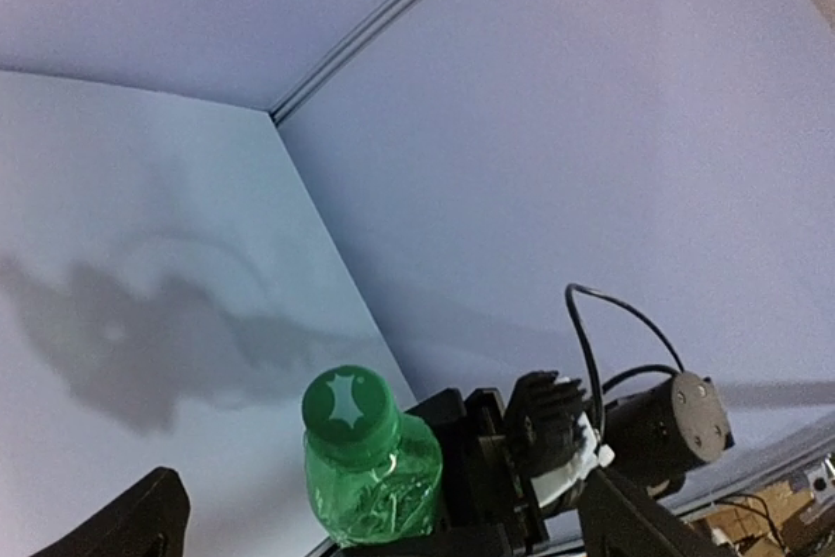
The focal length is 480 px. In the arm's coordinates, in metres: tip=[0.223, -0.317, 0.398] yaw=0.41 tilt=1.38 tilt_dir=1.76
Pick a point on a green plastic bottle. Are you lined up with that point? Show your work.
Green plastic bottle: pixel (374, 456)
Going straight down, the gripper lands at: (15, 549)
Gap right in the picture ≈ 0.031 m
Gap up in the picture ≈ 0.031 m
Picture right, in the arm's axes = (cos(yaw), sin(yaw)) = (cos(0.41), sin(0.41)) = (0.917, 0.399)
Picture up, in the arm's axes = (-sin(yaw), cos(yaw)) = (-0.399, 0.917)
Move = gap right · picture right + gap up · picture up = 0.031 · (0.917, 0.399) + 0.031 · (-0.399, 0.917) = (0.016, 0.041) m
Goal = tip + move = (0.223, -0.317) + (0.016, 0.041) = (0.239, -0.276) m
Length of the move = √(0.016² + 0.041²) = 0.044 m
Lined up (within 0.02 m)? 0.044 ≥ 0.02, so no
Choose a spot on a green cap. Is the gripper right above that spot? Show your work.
Green cap: pixel (352, 418)
Going straight down, the gripper lands at: (15, 549)
Gap right in the picture ≈ 0.015 m
Gap up in the picture ≈ 0.036 m
Picture right, in the arm's axes = (cos(yaw), sin(yaw)) = (cos(0.41), sin(0.41)) = (0.917, 0.399)
Picture up, in the arm's axes = (-sin(yaw), cos(yaw)) = (-0.399, 0.917)
Move = gap right · picture right + gap up · picture up = 0.015 · (0.917, 0.399) + 0.036 · (-0.399, 0.917) = (-0.001, 0.039) m
Goal = tip + move = (0.223, -0.317) + (-0.001, 0.039) = (0.222, -0.278) m
Length of the move = √((-0.001)² + 0.039²) = 0.039 m
Lined up (within 0.02 m)? 0.039 ≥ 0.02, so no
